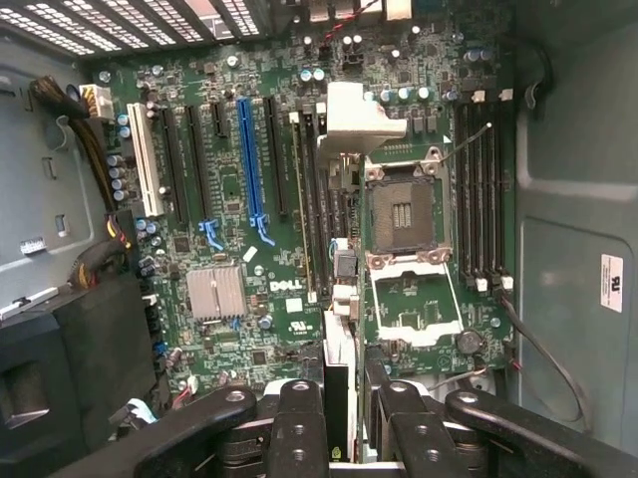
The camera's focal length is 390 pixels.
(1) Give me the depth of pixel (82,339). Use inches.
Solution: 9
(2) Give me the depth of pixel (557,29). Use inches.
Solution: 10
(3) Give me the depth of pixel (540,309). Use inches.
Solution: 12
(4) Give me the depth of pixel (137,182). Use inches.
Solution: 12
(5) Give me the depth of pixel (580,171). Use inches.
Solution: 9
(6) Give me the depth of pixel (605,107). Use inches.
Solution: 8
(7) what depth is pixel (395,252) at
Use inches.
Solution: 13
